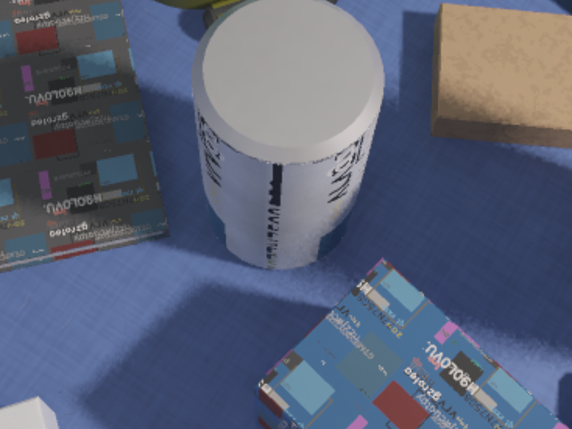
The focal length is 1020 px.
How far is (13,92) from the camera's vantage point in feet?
1.51

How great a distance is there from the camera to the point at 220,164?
0.36 meters

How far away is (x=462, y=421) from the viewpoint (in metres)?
0.34

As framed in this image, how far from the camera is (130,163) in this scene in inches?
17.72

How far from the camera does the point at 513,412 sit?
347 mm

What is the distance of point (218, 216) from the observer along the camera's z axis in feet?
1.36

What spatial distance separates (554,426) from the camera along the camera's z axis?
345 millimetres

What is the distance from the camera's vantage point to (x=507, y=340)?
0.44 m
